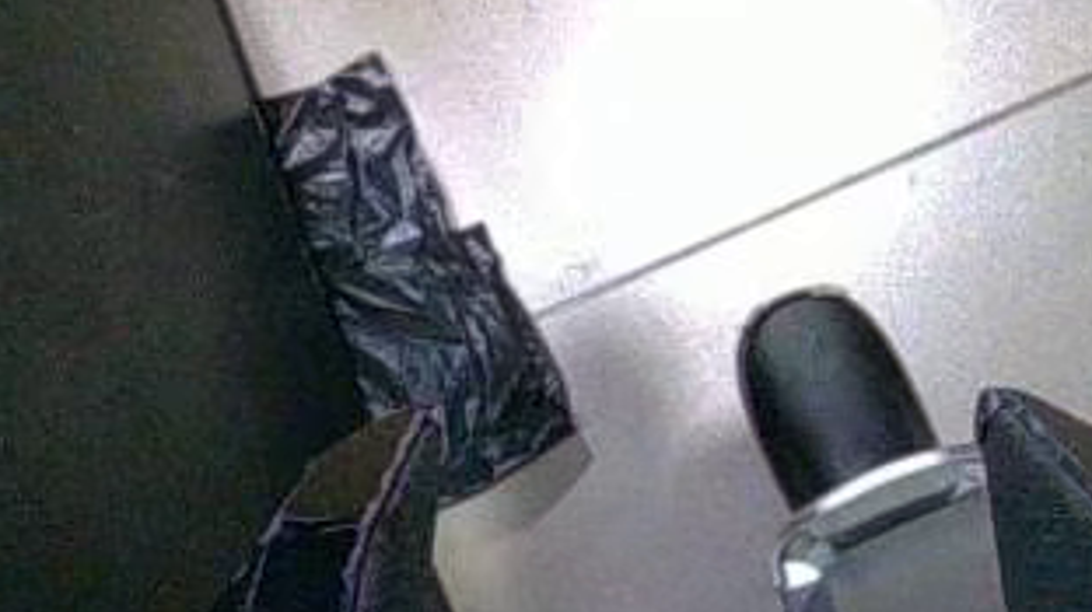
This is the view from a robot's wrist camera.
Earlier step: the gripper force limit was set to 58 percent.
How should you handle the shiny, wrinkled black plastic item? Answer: Grip it gently but firmly, so the thin plastic doesn't tear or slip.
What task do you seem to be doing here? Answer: I seem to be reaching for a crumpled black plastic item, perhaps to pick it up.
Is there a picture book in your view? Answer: No, there isn't.
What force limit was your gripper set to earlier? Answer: 58 percent
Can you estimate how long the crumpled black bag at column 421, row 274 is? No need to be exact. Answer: 20 cm
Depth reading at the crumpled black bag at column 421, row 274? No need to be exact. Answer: 66 cm
